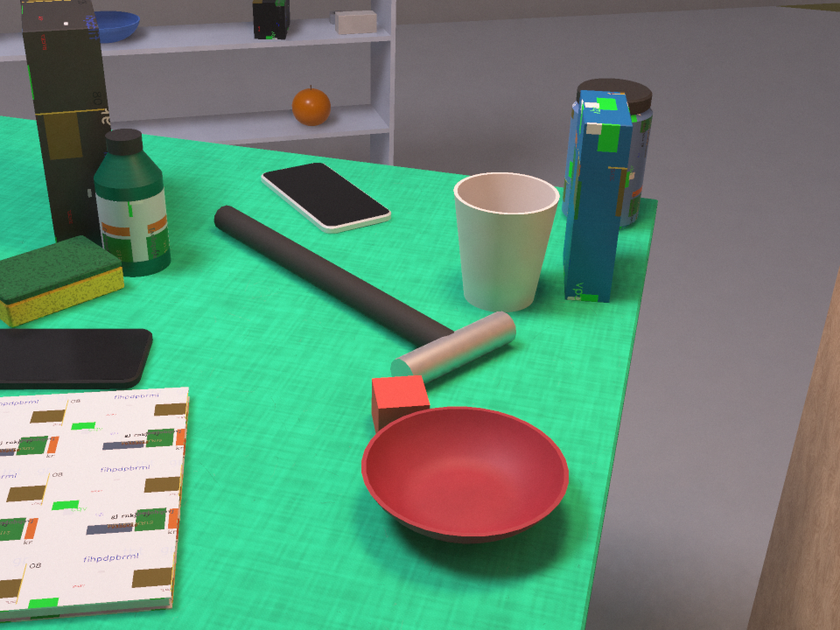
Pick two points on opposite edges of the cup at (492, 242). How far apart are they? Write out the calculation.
Physical size ≈ 7.4 cm
Opposite edges: (458, 242), (548, 242)
Size in pixels = 548 - 458 = 90 px
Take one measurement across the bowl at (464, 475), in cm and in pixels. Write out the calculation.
Physical size ≈ 12.8 cm
Opposite edges: (362, 475), (568, 475)
Size in pixels = 568 - 362 = 206 px
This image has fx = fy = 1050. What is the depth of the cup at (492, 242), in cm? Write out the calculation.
Distance = focal length · physical size / size in pixels = 1050 · 7.4 / 90 = 86.3 cm
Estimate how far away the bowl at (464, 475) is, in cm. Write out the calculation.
Distance = focal length · physical size / size in pixels = 1050 · 12.8 / 206 = 65.2 cm
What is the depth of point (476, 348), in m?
0.810
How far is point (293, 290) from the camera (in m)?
0.917
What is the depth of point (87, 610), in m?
0.586
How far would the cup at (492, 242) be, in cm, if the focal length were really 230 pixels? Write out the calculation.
Distance = focal length · physical size / size in pixels = 230 · 7.4 / 90 = 18.9 cm
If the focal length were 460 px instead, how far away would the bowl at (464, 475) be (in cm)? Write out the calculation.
Distance = focal length · physical size / size in pixels = 460 · 12.8 / 206 = 28.6 cm
